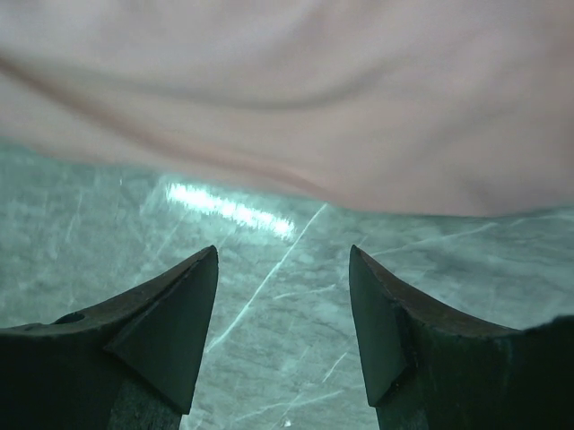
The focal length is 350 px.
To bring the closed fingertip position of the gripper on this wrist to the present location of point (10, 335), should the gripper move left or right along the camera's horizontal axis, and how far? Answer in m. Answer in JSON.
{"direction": "left", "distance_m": 0.030}

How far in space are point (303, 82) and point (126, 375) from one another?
0.19 metres

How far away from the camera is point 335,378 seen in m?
0.25

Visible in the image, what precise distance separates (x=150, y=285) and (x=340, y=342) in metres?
0.18

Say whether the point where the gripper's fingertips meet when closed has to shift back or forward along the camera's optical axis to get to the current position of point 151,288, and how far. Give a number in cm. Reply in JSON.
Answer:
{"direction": "back", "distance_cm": 4.9}

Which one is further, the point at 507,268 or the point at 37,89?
the point at 37,89

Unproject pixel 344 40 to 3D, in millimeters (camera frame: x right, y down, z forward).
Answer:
(30, -104, 210)

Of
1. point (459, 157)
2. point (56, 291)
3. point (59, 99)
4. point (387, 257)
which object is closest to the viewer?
point (459, 157)

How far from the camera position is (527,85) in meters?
0.19

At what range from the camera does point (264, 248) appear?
0.25 meters

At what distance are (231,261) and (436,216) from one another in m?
0.14

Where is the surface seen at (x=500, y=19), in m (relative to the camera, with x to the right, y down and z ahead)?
(0.112, -0.106, 0.189)

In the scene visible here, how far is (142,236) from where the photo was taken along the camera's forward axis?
270mm

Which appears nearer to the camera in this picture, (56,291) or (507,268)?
(507,268)

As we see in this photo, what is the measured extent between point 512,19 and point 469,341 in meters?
0.21

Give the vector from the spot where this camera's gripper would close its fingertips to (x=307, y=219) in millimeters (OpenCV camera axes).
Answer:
(14, -15, 86)

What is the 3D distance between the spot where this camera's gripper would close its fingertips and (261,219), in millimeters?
97

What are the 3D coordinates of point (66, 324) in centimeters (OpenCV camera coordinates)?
(-4.7, 2.3, 7.2)

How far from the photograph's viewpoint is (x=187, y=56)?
0.23 meters

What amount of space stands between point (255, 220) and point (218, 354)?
112 millimetres

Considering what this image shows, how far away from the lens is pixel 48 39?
0.847 ft

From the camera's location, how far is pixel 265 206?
0.24 m

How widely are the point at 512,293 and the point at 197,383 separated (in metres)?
0.24

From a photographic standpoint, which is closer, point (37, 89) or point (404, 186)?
point (404, 186)

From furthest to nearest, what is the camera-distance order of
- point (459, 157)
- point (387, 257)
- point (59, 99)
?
point (59, 99) > point (387, 257) > point (459, 157)

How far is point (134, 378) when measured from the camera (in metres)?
0.07

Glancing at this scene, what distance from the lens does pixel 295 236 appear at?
0.786ft
